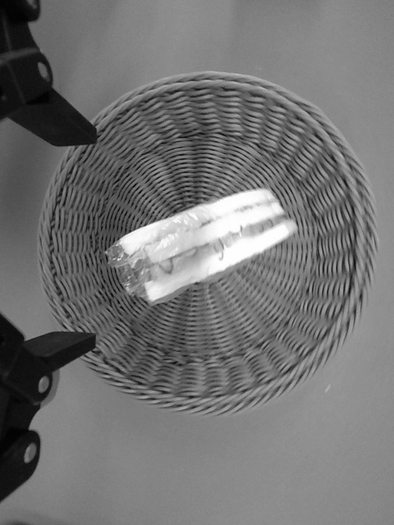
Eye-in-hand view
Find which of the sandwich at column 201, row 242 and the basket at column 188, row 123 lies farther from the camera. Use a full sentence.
From the camera's viewpoint, the farther of the sandwich at column 201, row 242 and the basket at column 188, row 123 is the basket.
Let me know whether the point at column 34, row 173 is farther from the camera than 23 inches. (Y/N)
N.
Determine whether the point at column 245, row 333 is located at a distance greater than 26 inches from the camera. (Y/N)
N.
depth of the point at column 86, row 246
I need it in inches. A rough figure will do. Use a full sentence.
Relative to the camera, the point at column 86, row 246 sits at a depth of 13 inches.
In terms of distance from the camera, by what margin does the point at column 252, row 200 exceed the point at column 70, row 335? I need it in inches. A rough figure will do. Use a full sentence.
From the viewpoint, the point at column 252, row 200 is farther than the point at column 70, row 335 by approximately 4 inches.
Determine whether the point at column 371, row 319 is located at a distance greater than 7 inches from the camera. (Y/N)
Y.
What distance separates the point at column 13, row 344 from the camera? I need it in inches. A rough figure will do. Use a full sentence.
The distance from the camera to the point at column 13, row 344 is 3 inches.
